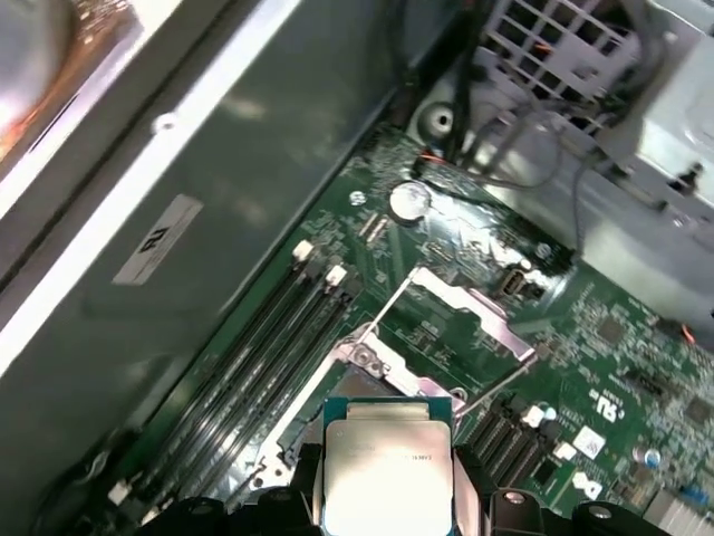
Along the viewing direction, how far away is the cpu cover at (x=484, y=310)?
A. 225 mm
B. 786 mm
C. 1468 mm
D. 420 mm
A
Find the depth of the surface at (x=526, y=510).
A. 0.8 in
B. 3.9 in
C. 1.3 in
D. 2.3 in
B
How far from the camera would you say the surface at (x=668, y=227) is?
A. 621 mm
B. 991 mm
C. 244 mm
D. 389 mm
C
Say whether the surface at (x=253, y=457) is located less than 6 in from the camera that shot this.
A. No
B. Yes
A
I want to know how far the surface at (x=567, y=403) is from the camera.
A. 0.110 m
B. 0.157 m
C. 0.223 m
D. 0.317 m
C
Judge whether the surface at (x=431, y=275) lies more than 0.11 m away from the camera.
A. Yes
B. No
A
